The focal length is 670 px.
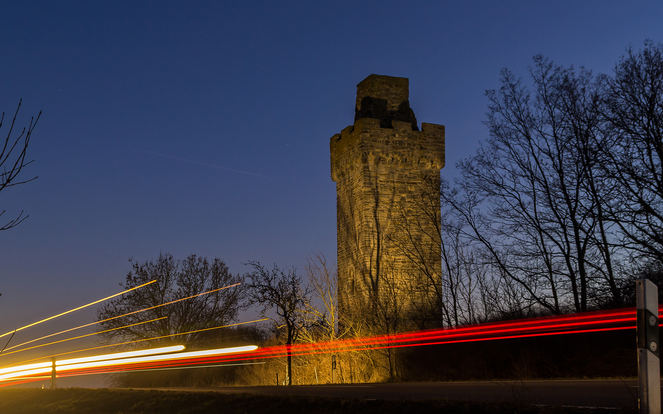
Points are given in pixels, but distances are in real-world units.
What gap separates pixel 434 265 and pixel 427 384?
16952 millimetres

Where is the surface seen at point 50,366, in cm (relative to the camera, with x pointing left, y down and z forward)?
(1012, 574, 2406)

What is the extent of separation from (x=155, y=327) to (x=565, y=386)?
37.6m

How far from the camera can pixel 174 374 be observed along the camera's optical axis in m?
42.3

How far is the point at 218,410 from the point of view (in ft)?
43.7

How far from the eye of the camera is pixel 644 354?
6112mm

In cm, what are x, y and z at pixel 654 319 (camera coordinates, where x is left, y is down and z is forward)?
(-301, 104, 621)

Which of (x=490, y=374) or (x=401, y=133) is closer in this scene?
(x=490, y=374)

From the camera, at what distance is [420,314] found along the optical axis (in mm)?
30776

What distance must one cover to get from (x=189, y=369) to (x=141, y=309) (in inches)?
240

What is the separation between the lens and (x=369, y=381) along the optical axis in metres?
26.9

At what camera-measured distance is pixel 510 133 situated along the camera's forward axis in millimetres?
25815

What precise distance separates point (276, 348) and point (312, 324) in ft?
10.5

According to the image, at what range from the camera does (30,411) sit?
1922 cm

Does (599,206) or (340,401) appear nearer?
(340,401)

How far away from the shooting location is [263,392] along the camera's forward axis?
15232mm

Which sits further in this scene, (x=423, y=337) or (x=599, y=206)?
(x=423, y=337)

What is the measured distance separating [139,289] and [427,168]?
24370 mm

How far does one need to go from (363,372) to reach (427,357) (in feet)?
11.6

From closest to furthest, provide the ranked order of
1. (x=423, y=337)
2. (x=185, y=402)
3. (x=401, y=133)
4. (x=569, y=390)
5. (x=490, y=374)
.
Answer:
(x=569, y=390) < (x=185, y=402) < (x=490, y=374) < (x=423, y=337) < (x=401, y=133)

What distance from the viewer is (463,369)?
22.3m

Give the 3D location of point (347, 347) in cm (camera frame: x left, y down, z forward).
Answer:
(-70, 602, 2857)

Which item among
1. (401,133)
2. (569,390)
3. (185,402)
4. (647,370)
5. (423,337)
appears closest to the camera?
(647,370)
